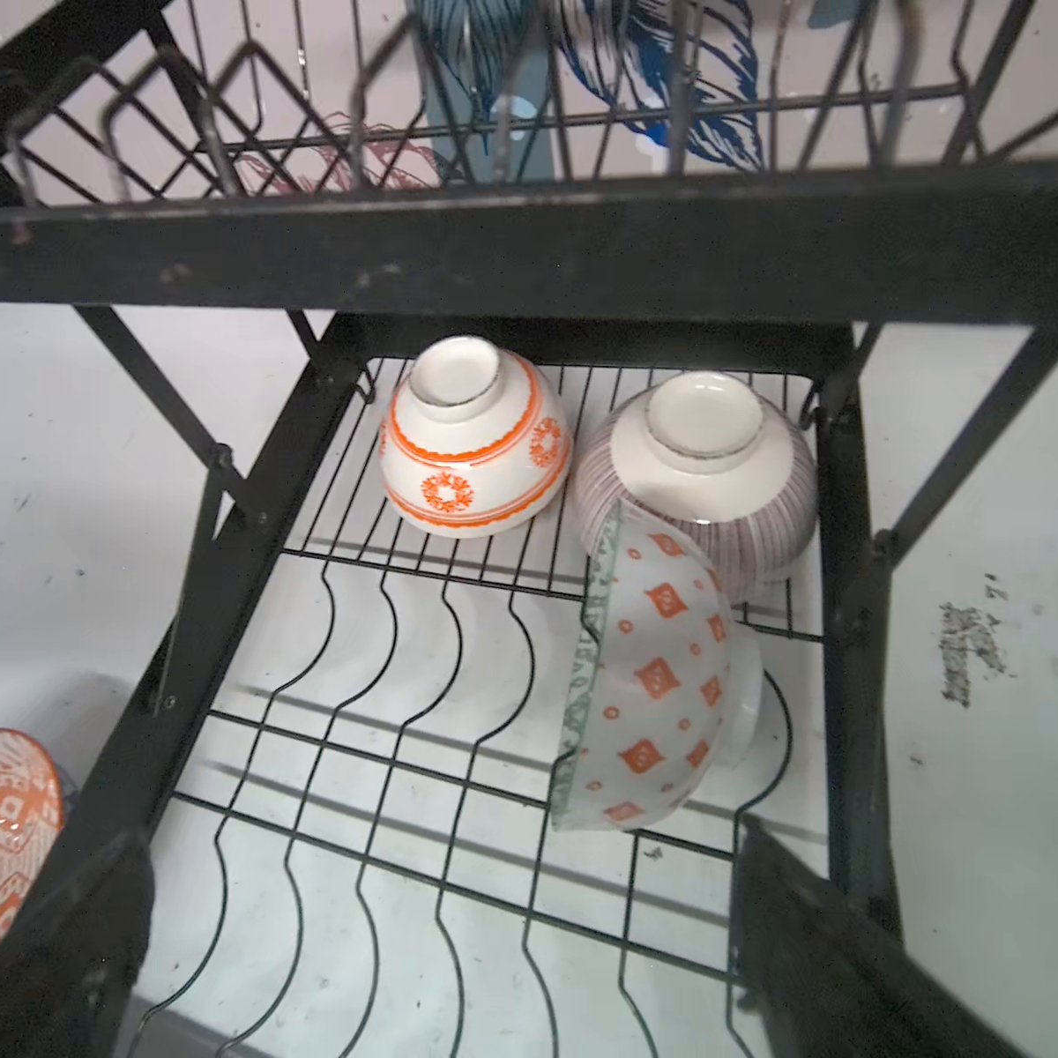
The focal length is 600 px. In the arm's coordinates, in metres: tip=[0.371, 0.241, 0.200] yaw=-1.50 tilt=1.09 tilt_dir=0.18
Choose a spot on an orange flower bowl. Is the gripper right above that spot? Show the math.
Orange flower bowl: pixel (473, 439)
Spot straight below the gripper: (527, 925)
Offset right in the image ≈ -0.005 m
Offset up in the image ≈ 0.184 m
Image right, in the arm's axes = (cos(yaw), sin(yaw)) = (cos(-1.50), sin(-1.50)) = (0.071, -0.997)
Image up, in the arm's axes = (-sin(yaw), cos(yaw)) = (0.997, 0.071)
Move = offset right * image right + offset up * image up = -0.005 * (0.071, -0.997) + 0.184 * (0.997, 0.071) = (0.183, 0.018) m
New position = tip + move = (0.371, 0.241) + (0.183, 0.018) = (0.554, 0.259) m
Distance to move = sqrt(0.183^2 + 0.018^2) = 0.184 m
Lined up (within 0.02 m)? 0.184 >= 0.02, so no
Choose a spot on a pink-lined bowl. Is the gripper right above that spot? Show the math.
Pink-lined bowl: pixel (700, 477)
Spot straight below the gripper: (527, 925)
Offset right in the image ≈ 0.090 m
Offset up in the image ≈ 0.142 m
Image right, in the arm's axes = (cos(yaw), sin(yaw)) = (cos(-1.50), sin(-1.50)) = (0.071, -0.997)
Image up, in the arm's axes = (-sin(yaw), cos(yaw)) = (0.997, 0.071)
Move = offset right * image right + offset up * image up = 0.090 * (0.071, -0.997) + 0.142 * (0.997, 0.071) = (0.148, -0.080) m
New position = tip + move = (0.371, 0.241) + (0.148, -0.080) = (0.519, 0.161) m
Distance to move = sqrt(0.148^2 + (-0.080)^2) = 0.168 m
Lined up (within 0.02 m)? 0.168 >= 0.02, so no
